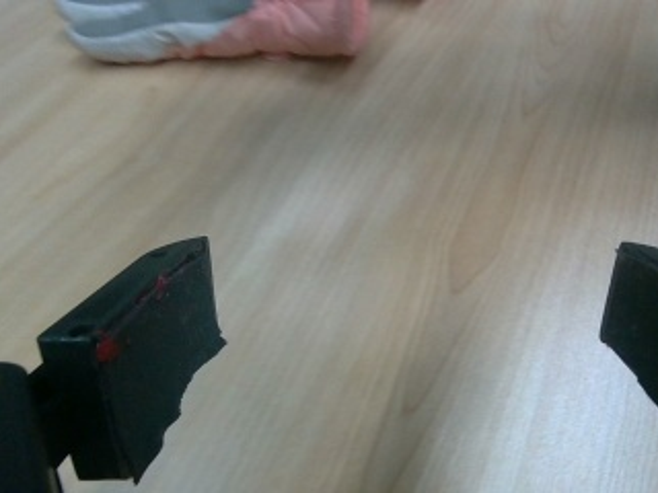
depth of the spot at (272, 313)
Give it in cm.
20.6

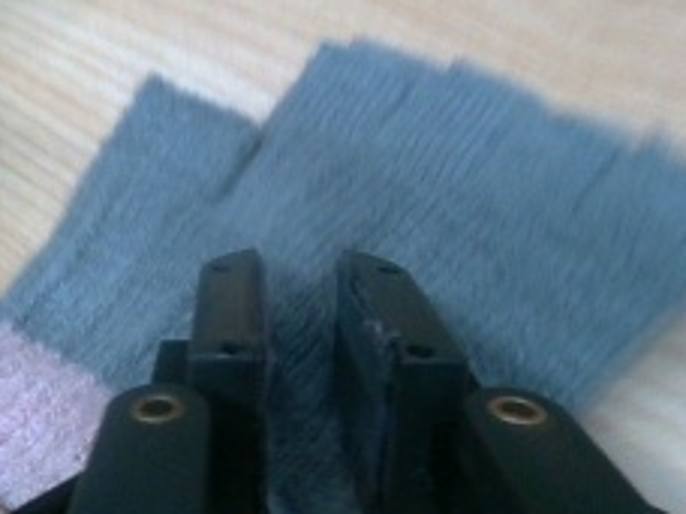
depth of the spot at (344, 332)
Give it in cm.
9.9

